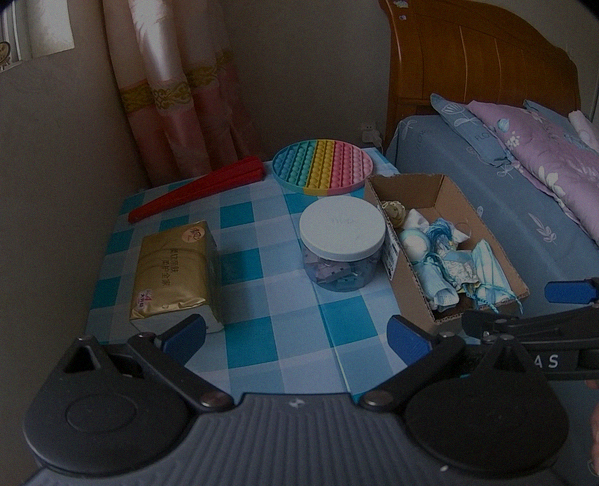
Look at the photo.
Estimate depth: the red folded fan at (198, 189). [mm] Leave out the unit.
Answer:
483
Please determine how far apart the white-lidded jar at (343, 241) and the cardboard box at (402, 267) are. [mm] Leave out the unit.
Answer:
69
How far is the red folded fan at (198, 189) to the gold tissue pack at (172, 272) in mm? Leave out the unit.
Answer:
242
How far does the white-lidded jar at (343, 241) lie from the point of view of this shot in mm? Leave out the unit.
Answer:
293
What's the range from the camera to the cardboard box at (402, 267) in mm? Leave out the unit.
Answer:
279
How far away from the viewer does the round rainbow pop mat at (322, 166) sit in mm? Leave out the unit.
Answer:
507
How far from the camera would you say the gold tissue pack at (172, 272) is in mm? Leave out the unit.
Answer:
288
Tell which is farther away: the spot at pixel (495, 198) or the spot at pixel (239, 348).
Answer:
spot at pixel (495, 198)
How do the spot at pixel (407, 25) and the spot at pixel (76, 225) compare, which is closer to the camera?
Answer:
spot at pixel (76, 225)
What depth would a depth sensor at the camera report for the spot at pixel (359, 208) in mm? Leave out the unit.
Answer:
325
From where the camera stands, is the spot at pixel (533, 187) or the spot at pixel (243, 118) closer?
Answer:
spot at pixel (533, 187)
